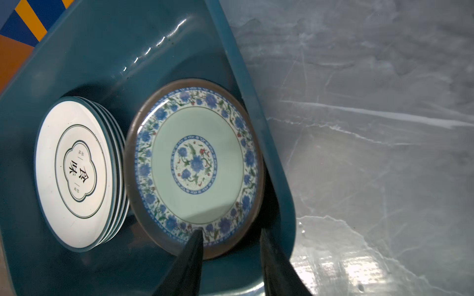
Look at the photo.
(1) Lateral avoidance of the top plate at (195,162): which direction should the gripper move?
Solution: right
(2) quick one: gripper goes right, does it move away from the plastic bin at (117,47)? Yes or no?
Solution: yes
(3) When the plastic bin at (117,47) is moved to the top plate at (195,162), is the motion up or down in the image?
Solution: down
(4) After the gripper moves 36 centimetres in its pointing direction, are the fingertips beyond the point level with the plastic bin at (117,47)? Yes or no?
Solution: yes
